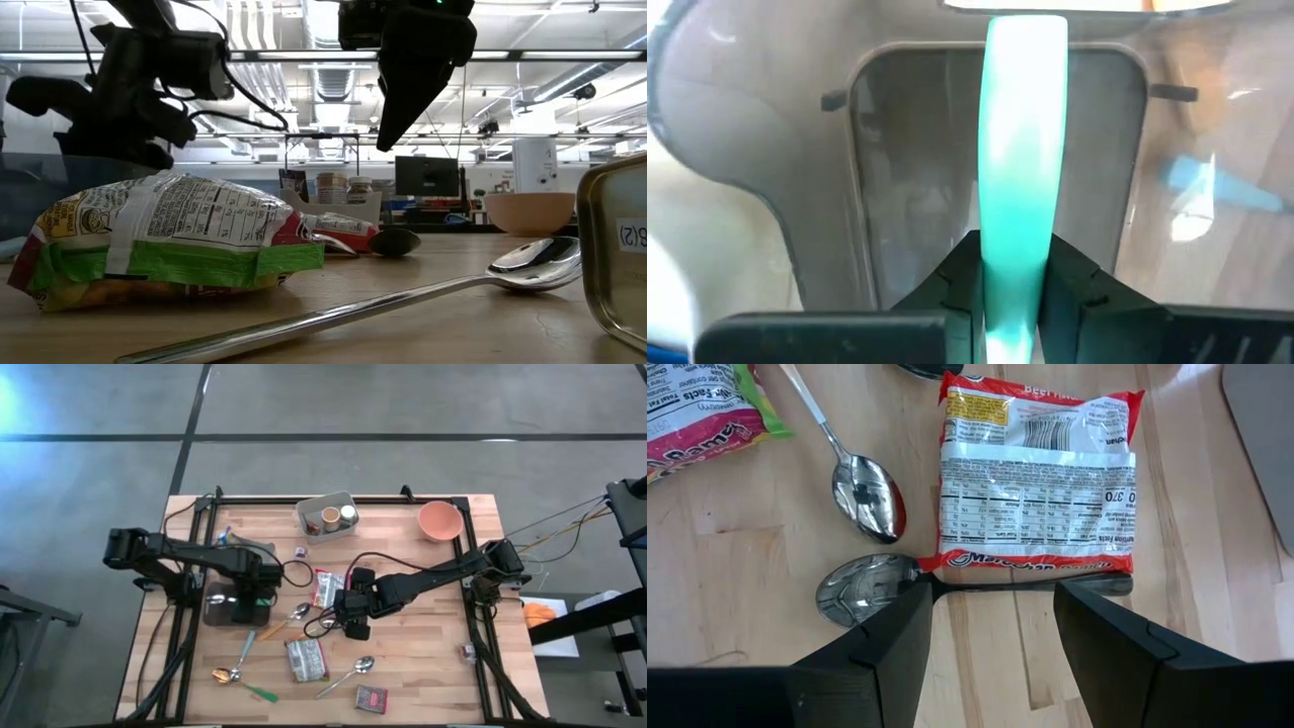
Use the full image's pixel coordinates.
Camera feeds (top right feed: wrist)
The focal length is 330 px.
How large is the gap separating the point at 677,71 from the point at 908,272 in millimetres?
116

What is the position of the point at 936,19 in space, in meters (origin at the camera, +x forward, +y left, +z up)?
(0.114, 0.013, 0.059)

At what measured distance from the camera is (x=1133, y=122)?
0.469 feet

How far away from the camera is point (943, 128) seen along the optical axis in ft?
0.430

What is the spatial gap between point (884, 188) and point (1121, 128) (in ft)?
0.347

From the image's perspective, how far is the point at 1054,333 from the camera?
7.3 cm

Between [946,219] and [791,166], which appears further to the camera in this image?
[946,219]

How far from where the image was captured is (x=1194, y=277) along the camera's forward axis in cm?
19.3

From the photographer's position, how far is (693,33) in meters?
0.105

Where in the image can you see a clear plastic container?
[900, 182]

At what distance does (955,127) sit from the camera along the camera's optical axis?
0.432 feet

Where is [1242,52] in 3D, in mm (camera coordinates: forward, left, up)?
(138, -115, 57)

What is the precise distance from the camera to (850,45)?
0.373ft

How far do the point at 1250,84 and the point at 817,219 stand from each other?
199mm

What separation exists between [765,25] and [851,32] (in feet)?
0.090

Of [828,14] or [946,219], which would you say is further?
[946,219]

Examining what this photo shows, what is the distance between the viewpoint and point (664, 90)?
11.0 cm

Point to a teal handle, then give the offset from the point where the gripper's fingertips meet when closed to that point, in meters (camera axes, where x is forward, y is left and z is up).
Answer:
(1023, 152), offset (-0.045, 0.000, 0.026)

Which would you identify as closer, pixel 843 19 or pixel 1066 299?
pixel 1066 299
